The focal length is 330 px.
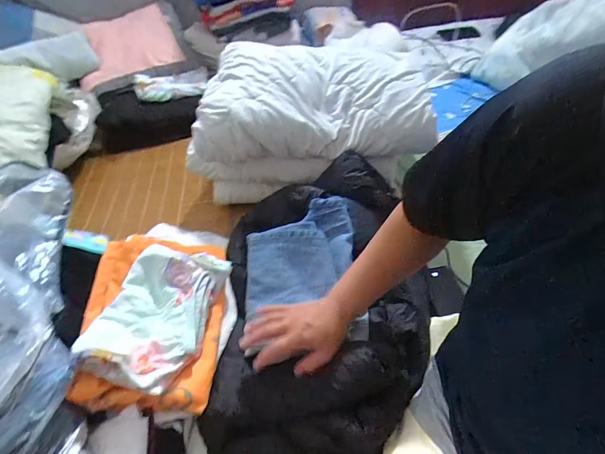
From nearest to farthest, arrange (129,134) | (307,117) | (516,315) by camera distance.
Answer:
(516,315)
(307,117)
(129,134)

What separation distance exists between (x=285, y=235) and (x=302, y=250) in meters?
0.04

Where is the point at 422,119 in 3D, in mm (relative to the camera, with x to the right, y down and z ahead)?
(236, -213, 656)

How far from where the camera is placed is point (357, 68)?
76.4 centimetres

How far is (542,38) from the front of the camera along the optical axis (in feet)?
3.95

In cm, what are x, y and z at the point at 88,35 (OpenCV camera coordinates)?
(-84.6, -75.7, 131.3)

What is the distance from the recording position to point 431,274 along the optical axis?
678 millimetres

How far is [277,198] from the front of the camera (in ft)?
2.19

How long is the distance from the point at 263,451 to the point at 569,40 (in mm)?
1549

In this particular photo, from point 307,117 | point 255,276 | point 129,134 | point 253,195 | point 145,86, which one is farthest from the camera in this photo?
point 129,134

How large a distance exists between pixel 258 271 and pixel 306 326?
0.16 m

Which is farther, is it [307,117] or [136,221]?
[136,221]

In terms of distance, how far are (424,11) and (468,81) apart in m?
0.51

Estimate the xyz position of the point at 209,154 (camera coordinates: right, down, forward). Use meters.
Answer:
(-0.205, -0.160, 0.734)

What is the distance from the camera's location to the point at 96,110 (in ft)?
3.75

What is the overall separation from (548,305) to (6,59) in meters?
1.61

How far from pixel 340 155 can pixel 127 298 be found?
18.28 inches

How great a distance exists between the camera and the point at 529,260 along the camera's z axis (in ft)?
1.05

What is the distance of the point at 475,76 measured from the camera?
1.27 metres

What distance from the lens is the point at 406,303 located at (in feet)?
1.87

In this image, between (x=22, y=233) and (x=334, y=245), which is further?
(x=334, y=245)

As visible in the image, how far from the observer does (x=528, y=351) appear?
0.994ft
